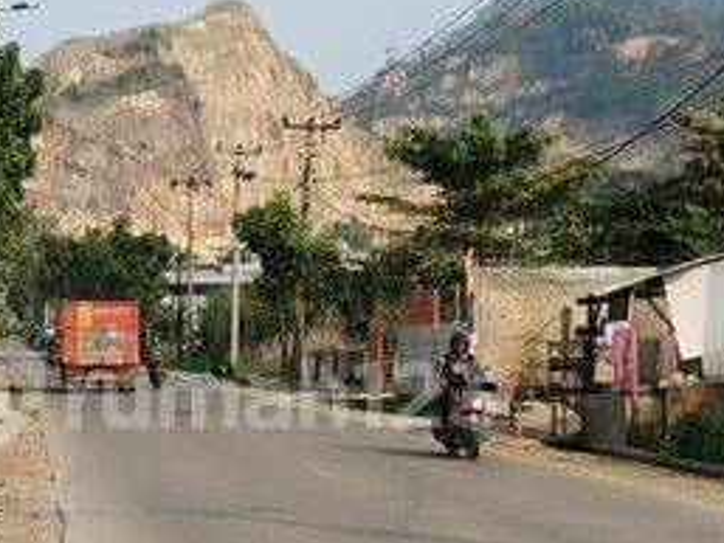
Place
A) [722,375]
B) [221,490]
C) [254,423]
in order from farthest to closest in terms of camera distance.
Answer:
[254,423], [722,375], [221,490]

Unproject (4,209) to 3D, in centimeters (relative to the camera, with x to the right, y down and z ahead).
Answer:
(-949, -166, 4460)

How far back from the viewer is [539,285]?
137 ft

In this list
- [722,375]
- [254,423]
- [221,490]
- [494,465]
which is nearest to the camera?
[221,490]

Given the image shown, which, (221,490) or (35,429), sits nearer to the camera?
(221,490)

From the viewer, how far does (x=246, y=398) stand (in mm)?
49560

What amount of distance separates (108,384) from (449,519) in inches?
1693

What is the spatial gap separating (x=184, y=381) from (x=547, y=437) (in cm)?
3620

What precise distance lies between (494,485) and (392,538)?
6.03 meters

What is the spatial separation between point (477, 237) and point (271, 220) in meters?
19.3

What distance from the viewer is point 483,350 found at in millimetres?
40730

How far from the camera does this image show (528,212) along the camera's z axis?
48.3 m

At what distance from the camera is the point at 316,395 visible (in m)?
53.0

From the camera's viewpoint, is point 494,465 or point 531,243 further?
point 531,243

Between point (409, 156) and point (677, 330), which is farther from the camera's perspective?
point (409, 156)

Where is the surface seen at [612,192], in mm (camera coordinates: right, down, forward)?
(7954, -2477, 55185)

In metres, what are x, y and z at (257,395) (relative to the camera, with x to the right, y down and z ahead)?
(-3.25, 3.86, 52.58)

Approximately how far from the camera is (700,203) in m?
47.6

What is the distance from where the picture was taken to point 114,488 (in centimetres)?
2001

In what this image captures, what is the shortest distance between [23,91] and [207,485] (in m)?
27.0

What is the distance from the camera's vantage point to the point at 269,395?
53167mm

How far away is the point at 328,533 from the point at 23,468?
9.54 metres

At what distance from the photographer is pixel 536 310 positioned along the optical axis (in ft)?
137
